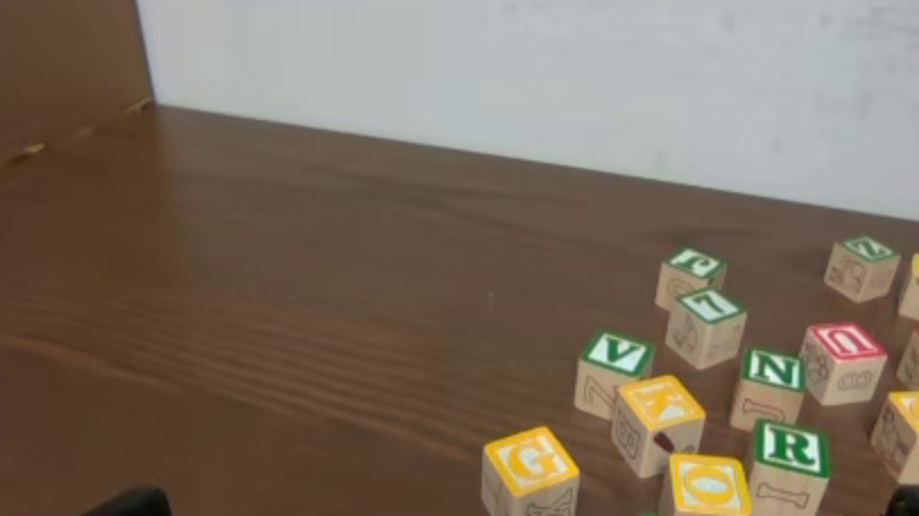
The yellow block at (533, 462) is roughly 0.03 meters across.
